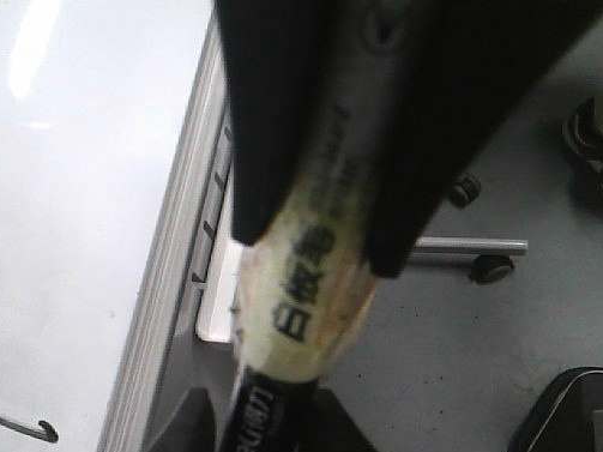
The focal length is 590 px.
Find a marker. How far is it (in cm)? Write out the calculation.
Pixel: (306, 287)
Edges: (240, 266), (375, 287)
Size in pixels = √((375 - 240)² + (287 - 266)²) = 137 px
Actual size ≈ 2.2 cm
Depth = focal length · actual size / size in pixels = 590 · 2.2 / 137 = 9.5 cm
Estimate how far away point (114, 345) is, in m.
0.251
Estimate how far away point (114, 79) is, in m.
0.277
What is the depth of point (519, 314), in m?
1.019
